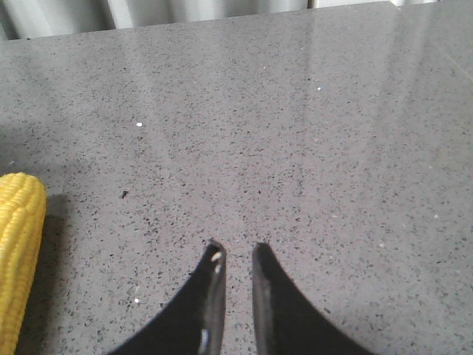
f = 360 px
Does the yellow corn cob near <22, 190> sit on the left-hand side of the gripper in this picture?
Answer:
Yes.
What is the depth gap between the gripper fingertips and the yellow corn cob near <22, 190>, along the approach direction only (metres)?
Answer:
0.13 metres.
